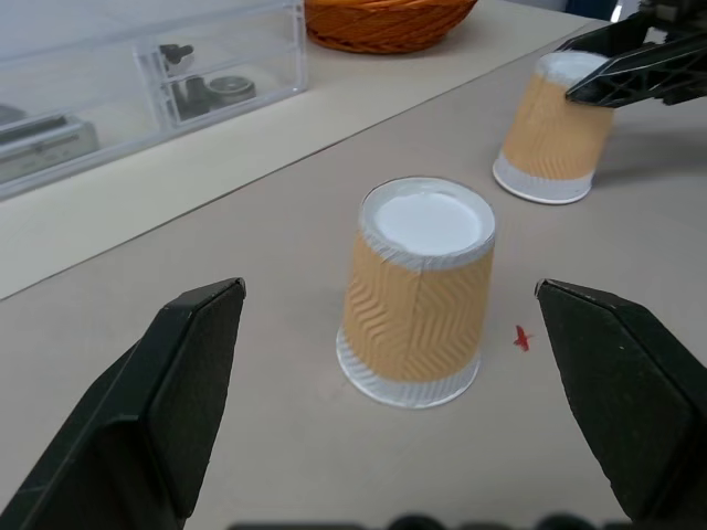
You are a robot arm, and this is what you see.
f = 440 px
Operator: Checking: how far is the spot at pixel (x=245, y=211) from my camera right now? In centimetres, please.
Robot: About 30.5 cm.
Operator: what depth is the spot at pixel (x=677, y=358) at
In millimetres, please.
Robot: About 66 mm.
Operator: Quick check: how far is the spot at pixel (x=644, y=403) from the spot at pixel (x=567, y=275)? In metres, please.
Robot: Estimated: 0.208 m.
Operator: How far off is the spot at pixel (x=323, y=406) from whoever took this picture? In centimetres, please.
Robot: Maybe 19.9 cm.
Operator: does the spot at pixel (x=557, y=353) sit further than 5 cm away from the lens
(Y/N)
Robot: Y
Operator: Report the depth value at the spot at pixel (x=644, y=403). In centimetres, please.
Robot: Around 6.8 cm.
